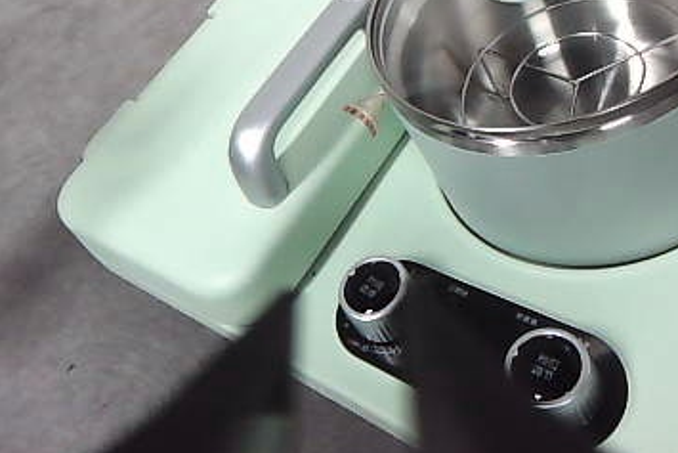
> Would a leftward sideways sweep of the gripper, in the camera's view, be the direction that could clip the lid @ x=566, y=6? Return JSON.
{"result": "no"}
> Suppose the right side of the image were blacked out. Would the lid @ x=566, y=6 be hidden? Return JSON.
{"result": "yes"}
